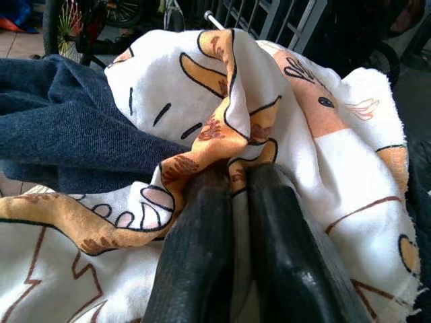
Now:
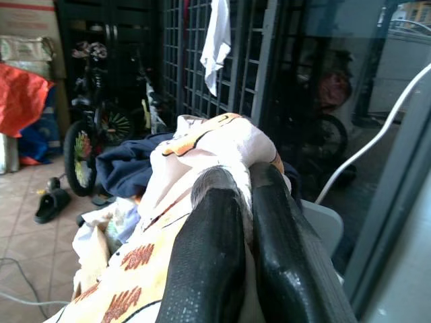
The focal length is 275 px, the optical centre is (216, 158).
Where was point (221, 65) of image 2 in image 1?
out of view
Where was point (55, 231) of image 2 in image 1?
hidden
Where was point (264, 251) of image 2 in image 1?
on the gripper
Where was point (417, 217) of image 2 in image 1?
out of view
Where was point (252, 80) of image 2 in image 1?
out of view
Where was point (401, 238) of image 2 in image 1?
out of view
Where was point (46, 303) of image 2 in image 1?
hidden
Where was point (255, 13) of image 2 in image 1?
out of view
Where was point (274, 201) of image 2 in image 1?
on the gripper
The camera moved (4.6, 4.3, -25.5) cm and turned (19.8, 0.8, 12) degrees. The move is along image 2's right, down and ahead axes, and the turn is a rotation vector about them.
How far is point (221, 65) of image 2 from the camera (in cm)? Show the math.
Same point in image 1: out of view, so can't triangulate
Estimated depth ~ 136.5 cm
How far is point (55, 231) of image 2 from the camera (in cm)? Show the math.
Same point in image 1: hidden, so can't triangulate
Estimated depth ~ 126.3 cm
